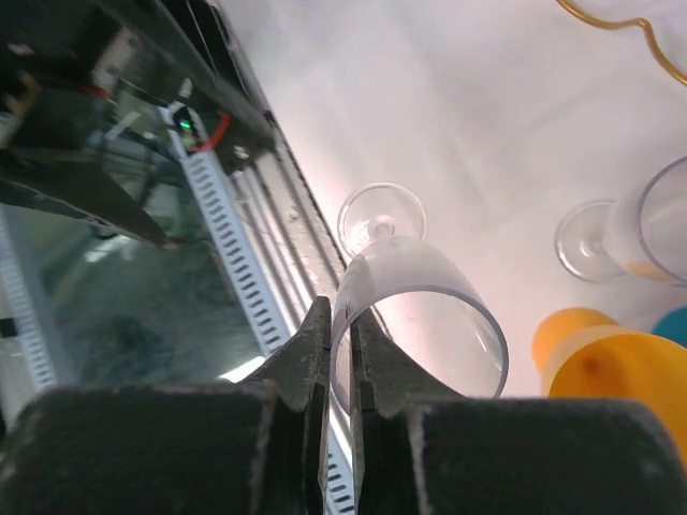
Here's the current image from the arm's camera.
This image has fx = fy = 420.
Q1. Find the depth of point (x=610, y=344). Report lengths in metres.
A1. It's about 0.225 m away.

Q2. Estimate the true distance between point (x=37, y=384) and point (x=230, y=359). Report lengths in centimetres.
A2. approx 34.5 cm

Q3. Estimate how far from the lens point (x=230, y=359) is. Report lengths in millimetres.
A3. 482 mm, roughly.

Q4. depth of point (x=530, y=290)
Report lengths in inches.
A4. Roughly 14.6 in from the viewpoint.

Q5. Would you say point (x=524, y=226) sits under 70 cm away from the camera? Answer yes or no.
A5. Yes.

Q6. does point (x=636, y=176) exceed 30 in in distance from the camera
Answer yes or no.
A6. No.

